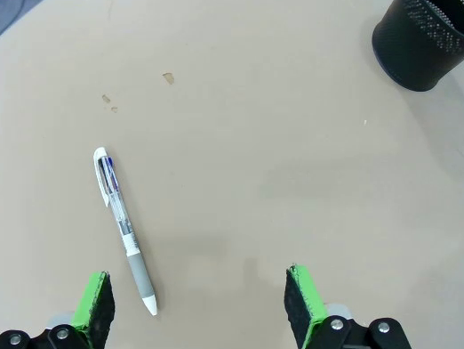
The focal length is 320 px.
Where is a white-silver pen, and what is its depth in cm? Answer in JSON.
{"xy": [124, 229], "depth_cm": 24.6}
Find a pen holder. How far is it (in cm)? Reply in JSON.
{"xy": [424, 28], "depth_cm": 16.0}
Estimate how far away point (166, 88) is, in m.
0.262
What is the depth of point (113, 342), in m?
0.245
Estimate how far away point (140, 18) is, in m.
0.274
